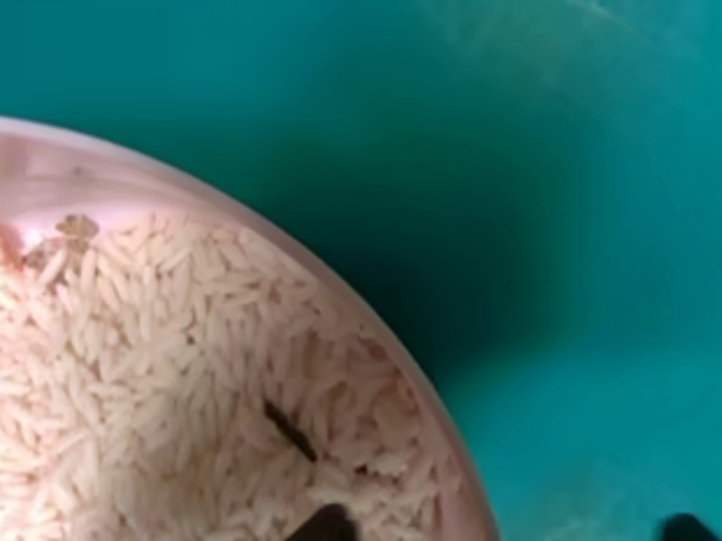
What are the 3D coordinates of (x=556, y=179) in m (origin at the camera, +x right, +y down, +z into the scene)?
(0.032, -0.015, 0.119)

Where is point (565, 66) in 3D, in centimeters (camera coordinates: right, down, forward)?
(3.2, -3.3, 11.7)

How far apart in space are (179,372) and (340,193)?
3.7 cm

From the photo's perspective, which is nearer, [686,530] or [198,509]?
[686,530]

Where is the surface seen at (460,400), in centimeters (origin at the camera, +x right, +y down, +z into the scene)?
(1.7, 2.2, 12.8)

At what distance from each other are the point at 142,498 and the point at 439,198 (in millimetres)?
66

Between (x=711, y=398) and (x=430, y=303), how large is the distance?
5.1cm

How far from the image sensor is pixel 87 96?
129 millimetres

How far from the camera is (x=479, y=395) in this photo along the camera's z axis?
0.417 ft

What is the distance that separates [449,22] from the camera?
118mm

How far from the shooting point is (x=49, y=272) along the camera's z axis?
12.4cm

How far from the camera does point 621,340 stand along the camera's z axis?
0.400ft

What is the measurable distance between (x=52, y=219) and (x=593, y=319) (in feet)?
0.277

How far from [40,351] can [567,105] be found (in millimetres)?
90

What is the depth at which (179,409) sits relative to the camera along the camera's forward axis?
0.121 m

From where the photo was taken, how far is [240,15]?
12.3cm

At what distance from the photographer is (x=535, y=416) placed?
0.414ft

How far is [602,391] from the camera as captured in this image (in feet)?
0.406

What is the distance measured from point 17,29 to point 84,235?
0.035 m

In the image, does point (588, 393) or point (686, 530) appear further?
point (588, 393)

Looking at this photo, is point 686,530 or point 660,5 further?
point 660,5
